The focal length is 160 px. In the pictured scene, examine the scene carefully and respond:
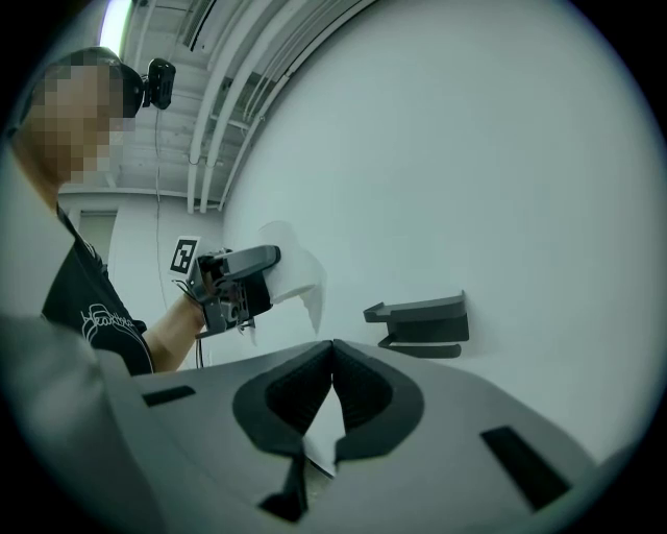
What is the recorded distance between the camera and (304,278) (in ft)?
0.626

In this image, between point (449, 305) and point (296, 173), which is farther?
point (296, 173)

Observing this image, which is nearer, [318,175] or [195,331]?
[195,331]

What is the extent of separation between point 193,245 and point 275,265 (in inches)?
5.14

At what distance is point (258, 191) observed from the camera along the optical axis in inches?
36.19

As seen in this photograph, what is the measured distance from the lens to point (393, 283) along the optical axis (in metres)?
0.330

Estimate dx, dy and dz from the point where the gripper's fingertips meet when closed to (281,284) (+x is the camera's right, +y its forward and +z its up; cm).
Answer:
(-5.7, 7.9, 2.9)

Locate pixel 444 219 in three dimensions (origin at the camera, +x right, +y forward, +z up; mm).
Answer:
(208, 255, 86)

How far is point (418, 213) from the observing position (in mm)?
290

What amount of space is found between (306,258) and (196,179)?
2363 millimetres

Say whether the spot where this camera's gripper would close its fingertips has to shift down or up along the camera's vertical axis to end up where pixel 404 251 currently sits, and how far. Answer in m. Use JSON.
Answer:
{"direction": "up", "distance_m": 0.080}

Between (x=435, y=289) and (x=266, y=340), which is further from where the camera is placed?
(x=266, y=340)

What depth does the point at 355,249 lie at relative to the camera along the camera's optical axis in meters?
0.401

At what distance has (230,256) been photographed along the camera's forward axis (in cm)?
17.9

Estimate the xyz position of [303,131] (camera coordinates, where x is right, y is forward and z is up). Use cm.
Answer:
(-13.7, 58.0, 60.1)

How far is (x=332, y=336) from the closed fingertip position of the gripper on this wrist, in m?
0.388

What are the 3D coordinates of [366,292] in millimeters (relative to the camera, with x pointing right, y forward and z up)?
(79, 380, -68)

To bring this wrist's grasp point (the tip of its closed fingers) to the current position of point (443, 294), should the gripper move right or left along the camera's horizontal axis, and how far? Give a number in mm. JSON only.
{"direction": "right", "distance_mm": 212}

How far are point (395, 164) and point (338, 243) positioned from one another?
0.252 metres

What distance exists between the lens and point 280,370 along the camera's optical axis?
6.3 centimetres

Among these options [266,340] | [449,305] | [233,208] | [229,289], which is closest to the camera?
[449,305]

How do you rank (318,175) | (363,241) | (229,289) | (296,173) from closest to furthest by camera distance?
1. (229,289)
2. (363,241)
3. (318,175)
4. (296,173)

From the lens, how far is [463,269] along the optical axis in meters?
0.235

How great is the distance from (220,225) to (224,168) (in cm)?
85.6

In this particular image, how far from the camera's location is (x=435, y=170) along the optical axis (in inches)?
10.18

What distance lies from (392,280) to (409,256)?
0.064 m

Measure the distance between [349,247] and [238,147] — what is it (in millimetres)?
2027
